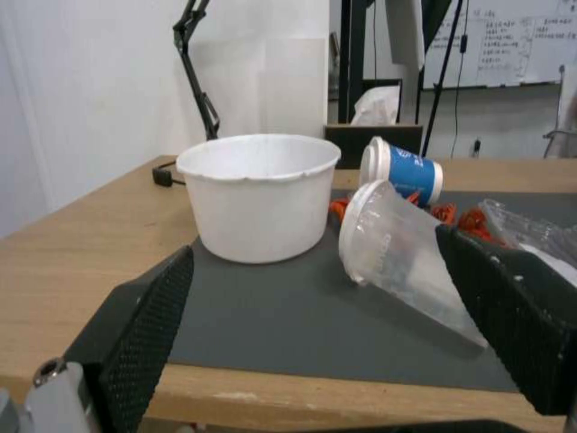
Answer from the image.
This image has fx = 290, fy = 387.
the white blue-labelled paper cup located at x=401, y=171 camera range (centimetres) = 47
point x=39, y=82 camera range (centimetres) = 86
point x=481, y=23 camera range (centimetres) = 220
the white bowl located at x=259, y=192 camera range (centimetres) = 32
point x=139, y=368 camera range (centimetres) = 8
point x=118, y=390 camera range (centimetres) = 7
